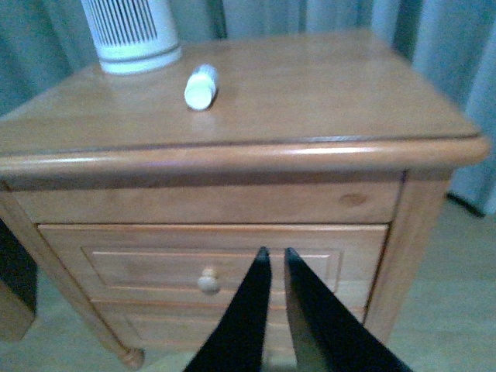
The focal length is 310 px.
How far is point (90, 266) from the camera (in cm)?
38.7
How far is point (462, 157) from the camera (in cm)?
22.4
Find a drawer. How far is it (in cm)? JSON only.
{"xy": [322, 198], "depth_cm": 27.8}
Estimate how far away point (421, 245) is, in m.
0.303
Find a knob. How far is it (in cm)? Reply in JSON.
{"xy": [209, 286], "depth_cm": 36.8}
